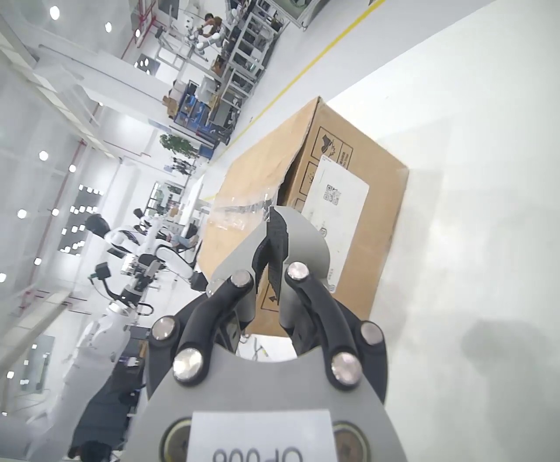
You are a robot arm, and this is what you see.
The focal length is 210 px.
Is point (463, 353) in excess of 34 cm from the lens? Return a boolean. False
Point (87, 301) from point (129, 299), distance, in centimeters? 808.6 cm
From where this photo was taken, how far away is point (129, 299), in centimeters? 56.6 cm
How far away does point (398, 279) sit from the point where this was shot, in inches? 9.4 in
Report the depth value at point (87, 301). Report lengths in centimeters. 617.5 cm
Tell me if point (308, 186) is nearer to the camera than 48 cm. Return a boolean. True
